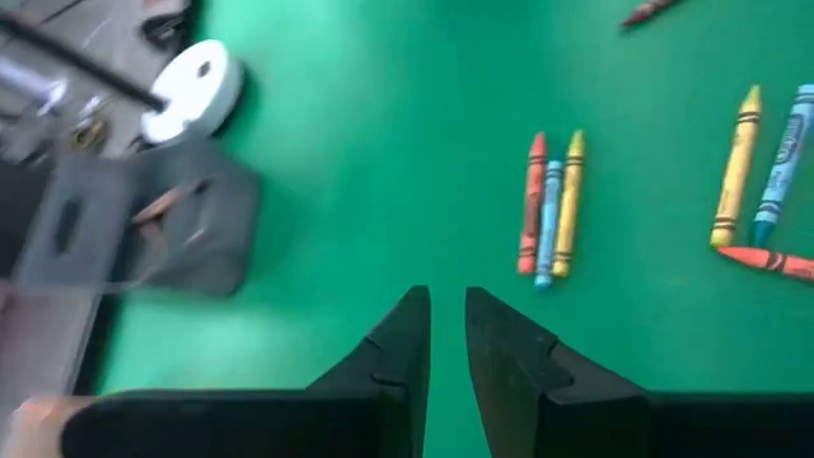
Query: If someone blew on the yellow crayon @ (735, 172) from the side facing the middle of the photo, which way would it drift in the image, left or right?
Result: right
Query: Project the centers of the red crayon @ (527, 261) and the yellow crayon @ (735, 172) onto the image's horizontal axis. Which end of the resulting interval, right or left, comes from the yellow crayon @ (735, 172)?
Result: right
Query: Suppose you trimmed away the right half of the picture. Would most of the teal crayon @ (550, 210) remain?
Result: no
